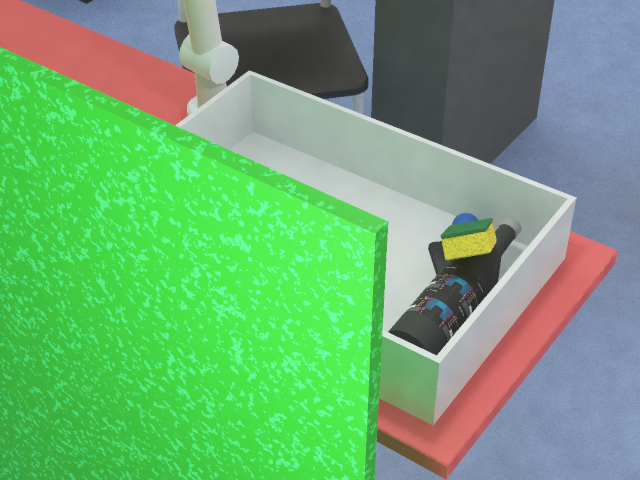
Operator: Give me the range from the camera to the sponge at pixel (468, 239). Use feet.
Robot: 5.2 feet
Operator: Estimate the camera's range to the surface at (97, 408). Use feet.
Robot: 4.9 feet
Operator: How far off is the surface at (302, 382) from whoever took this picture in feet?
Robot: 3.9 feet
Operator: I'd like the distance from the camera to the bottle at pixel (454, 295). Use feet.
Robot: 5.2 feet
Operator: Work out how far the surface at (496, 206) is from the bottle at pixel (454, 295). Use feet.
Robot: 0.8 feet
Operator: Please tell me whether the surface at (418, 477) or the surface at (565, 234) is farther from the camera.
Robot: the surface at (418, 477)
